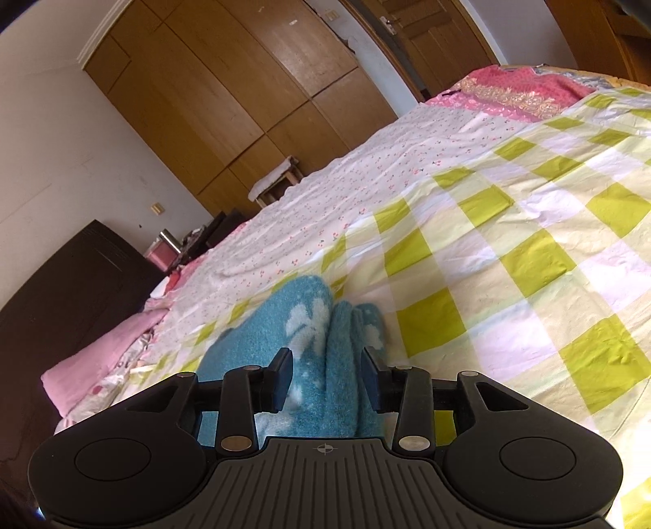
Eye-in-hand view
Depth to the dark headboard at column 69, row 285, please. Roughly is fine. Tell me briefly.
Roughly 110cm.
How far is pixel column 80, row 247 located from the dark headboard at column 69, row 285? Roughly is fine. Tell me briefly.
26cm or so.
In this image, is pixel column 489, row 120 over 95cm away from the camera? Reply YES or NO.
NO
